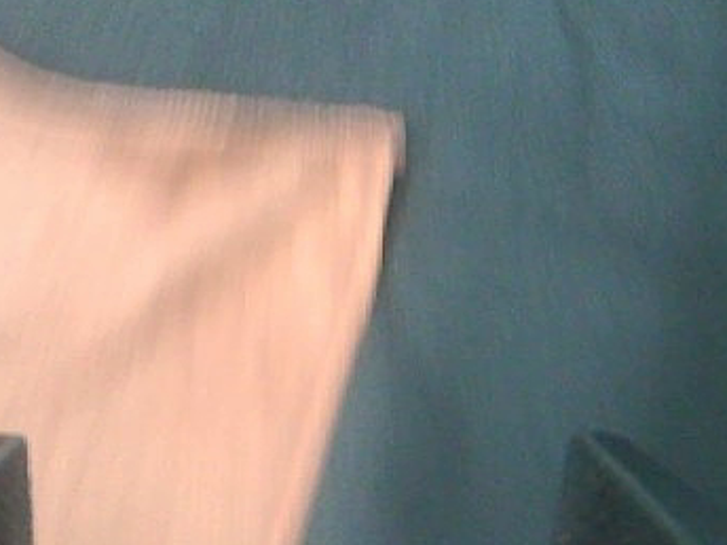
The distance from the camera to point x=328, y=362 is 13 inches.
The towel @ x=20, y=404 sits 13 inches from the camera.
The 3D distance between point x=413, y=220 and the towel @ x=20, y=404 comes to 5 inches.
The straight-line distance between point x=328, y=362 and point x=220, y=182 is 3 inches.
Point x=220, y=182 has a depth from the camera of 13 inches.
